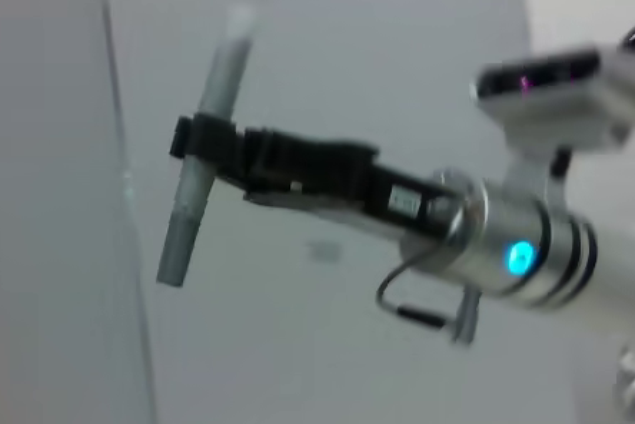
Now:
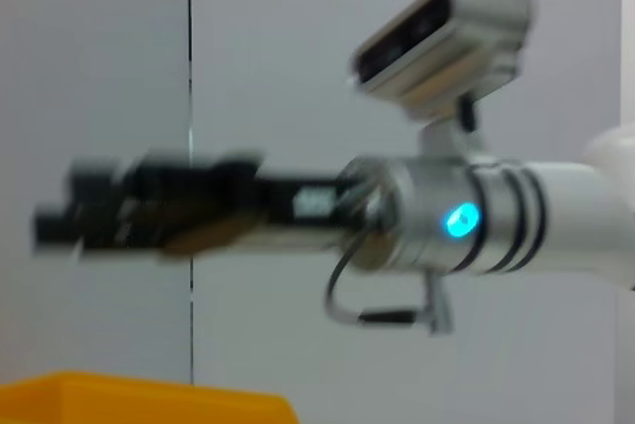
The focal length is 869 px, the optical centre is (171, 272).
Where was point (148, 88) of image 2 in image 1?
[87, 174]
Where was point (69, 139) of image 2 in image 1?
[14, 239]
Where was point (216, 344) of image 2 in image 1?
[180, 421]
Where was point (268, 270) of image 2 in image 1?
[224, 341]
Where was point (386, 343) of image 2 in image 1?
[350, 404]
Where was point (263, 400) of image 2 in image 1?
out of view
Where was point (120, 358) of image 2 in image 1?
out of view
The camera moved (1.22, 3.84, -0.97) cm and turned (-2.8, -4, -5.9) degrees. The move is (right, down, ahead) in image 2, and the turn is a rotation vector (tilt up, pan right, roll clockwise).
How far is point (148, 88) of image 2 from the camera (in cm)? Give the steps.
Same point in image 1: (87, 174)
Lens distortion: small
With the camera's turn undone = (87, 174) rotated by (2.8, 4, 5.9) degrees = (160, 126)
Parallax in y = 126 - 88 = 38 px
Pixels from centre = 126 - 272 = -146 px
Depth = (focal length × move down - pixels from centre × move ahead) / parallax = (869 × 3.84 - (-146) × (-0.97)) / 38 = (3336.96 - 141.62) / 38 = 3195.34 / 38 = 84.1 cm
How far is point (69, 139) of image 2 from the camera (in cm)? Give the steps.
Same point in image 1: (14, 239)
Lens distortion: small
With the camera's turn undone = (14, 239) rotated by (2.8, 4, 5.9) degrees = (82, 184)
Parallax in y = 184 - 139 = 45 px
Pixels from centre = 184 - 272 = -88 px
Depth = (focal length × move down - pixels from centre × move ahead) / parallax = (869 × 3.84 - (-88) × (-0.97)) / 45 = (3336.96 - 85.36) / 45 = 3251.6 / 45 = 72.3 cm
